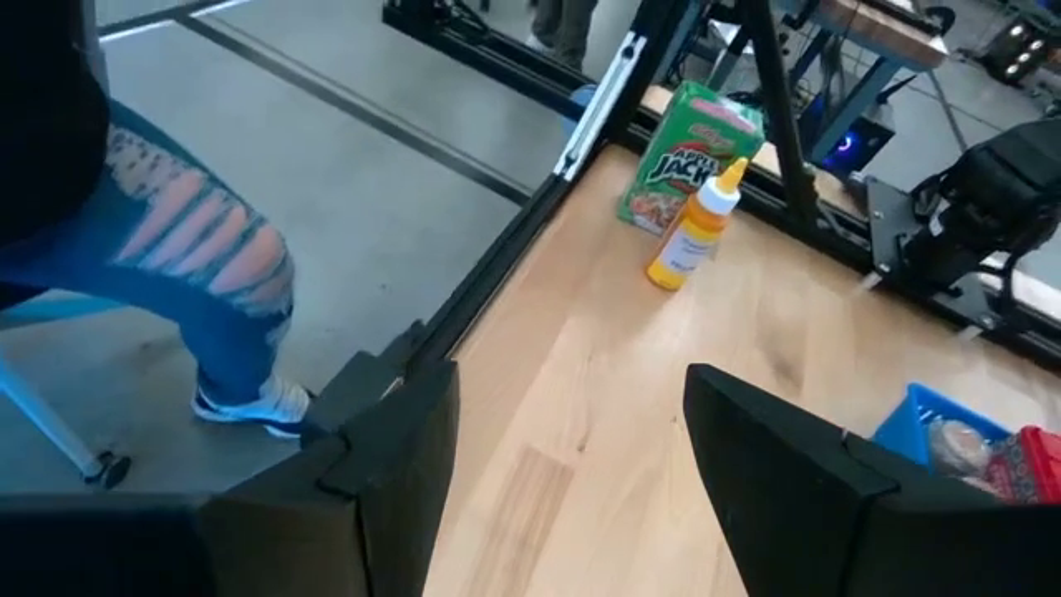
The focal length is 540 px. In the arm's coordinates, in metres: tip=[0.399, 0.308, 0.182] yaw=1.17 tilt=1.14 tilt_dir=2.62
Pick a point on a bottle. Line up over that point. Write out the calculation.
Bottle: at (693, 232)
Going straight down, the gripper lands: below the image
Gap right in the image ≈ 0.152 m
Gap up in the image ≈ 0.250 m
Image right, in the arm's axes = (cos(yaw), sin(yaw)) = (cos(1.17), sin(1.17)) = (0.390, 0.921)
Image up, in the arm's axes = (-sin(yaw), cos(yaw)) = (-0.921, 0.390)
Move = gap right × image right + gap up × image up = 0.152 × (0.390, 0.921) + 0.250 × (-0.921, 0.390) = (-0.171, 0.237) m
Target = tip + move = (0.399, 0.308) + (-0.171, 0.237) = (0.228, 0.545) m
Length of the move = √((-0.171)² + 0.237²) = 0.292 m
Lined up before the move (within 0.02 m)? 0.292 ≥ 0.02, so no
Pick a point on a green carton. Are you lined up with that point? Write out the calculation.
Green carton: at (708, 133)
Going straight down, the gripper lands: below the image
Gap right in the image ≈ 0.154 m
Gap up in the image ≈ 0.315 m
Image right, in the arm's axes = (cos(yaw), sin(yaw)) = (cos(1.17), sin(1.17)) = (0.390, 0.921)
Image up, in the arm's axes = (-sin(yaw), cos(yaw)) = (-0.921, 0.390)
Move = gap right × image right + gap up × image up = 0.154 × (0.390, 0.921) + 0.315 × (-0.921, 0.390) = (-0.230, 0.265) m
Target = tip + move = (0.399, 0.308) + (-0.230, 0.265) = (0.169, 0.573) m
Length of the move = √((-0.230)² + 0.265²) = 0.351 m
Lined up (within 0.02 m)? 0.351 ≥ 0.02, so no
